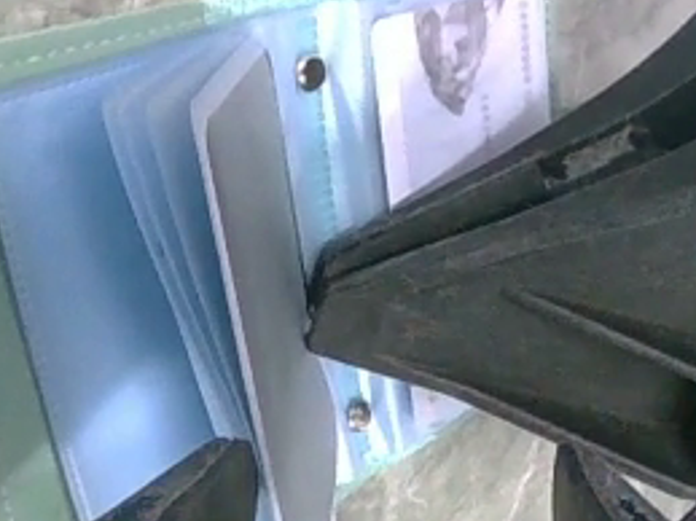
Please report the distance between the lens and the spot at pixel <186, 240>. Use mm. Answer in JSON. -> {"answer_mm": 149}
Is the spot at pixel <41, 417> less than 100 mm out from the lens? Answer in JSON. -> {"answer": false}
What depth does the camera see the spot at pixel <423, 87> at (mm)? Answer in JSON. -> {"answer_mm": 221}
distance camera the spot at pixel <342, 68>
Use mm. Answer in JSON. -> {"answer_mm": 203}
